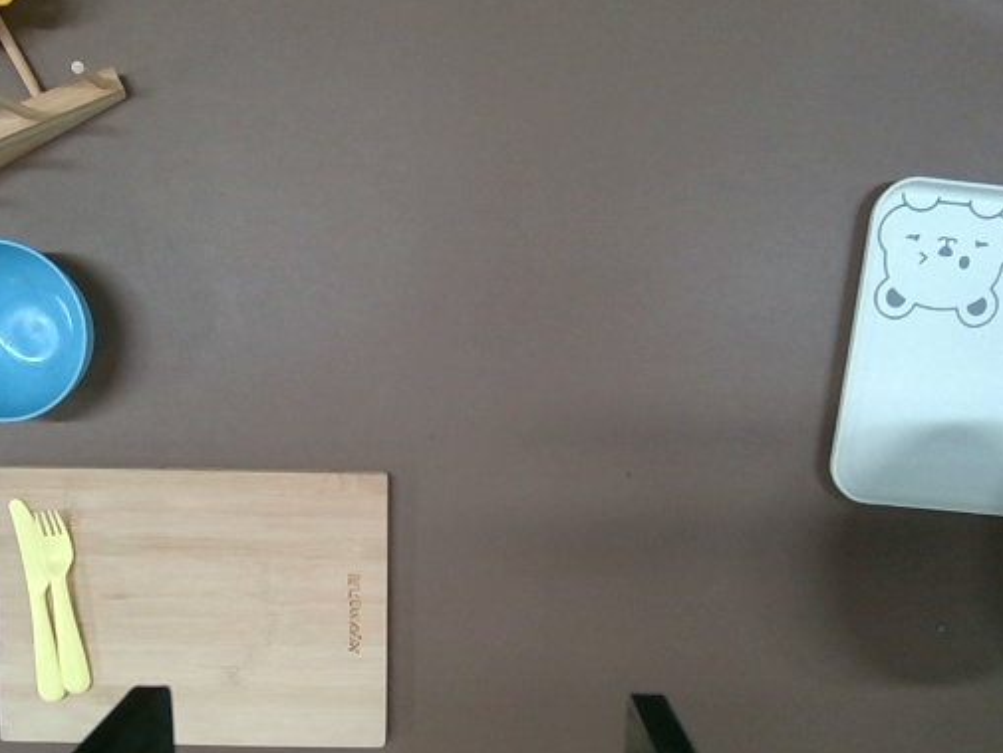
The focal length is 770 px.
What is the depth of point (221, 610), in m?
0.640
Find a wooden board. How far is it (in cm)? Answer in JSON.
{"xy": [229, 587], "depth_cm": 63.7}
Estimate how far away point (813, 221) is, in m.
0.619
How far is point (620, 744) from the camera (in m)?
0.675
